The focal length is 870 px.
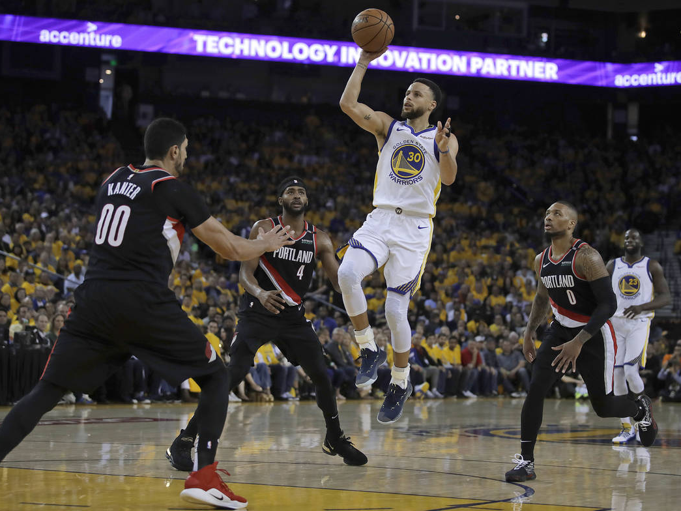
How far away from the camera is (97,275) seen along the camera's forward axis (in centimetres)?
501

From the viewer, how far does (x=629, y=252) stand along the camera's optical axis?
10.6 metres

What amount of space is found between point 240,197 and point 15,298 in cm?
1061

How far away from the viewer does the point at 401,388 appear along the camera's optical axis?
23.2ft

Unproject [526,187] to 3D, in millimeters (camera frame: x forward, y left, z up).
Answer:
(30966, -6630, 2431)

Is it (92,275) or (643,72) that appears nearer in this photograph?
(92,275)

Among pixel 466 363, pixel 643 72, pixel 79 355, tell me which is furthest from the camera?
pixel 643 72

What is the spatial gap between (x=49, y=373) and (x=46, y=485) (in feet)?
3.94

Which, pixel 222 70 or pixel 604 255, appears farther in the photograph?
pixel 222 70

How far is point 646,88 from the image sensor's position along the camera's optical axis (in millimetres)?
32589

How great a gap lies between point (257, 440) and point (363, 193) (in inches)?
737

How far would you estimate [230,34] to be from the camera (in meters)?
27.1

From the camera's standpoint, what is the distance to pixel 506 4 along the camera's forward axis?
1248 inches

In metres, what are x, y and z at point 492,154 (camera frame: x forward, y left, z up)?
(32.00, -5.60, 3.71)

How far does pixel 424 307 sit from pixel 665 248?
11.9m

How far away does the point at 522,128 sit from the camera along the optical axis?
112ft

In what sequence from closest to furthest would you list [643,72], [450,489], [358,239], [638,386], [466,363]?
[450,489]
[358,239]
[638,386]
[466,363]
[643,72]

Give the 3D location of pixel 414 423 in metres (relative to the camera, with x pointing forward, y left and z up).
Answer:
(11.44, -0.98, -2.22)

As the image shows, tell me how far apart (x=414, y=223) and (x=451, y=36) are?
82.7ft

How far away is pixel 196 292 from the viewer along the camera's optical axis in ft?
56.9

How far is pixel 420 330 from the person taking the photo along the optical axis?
57.1 ft

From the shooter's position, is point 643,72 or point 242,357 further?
point 643,72

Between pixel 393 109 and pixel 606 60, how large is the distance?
786cm
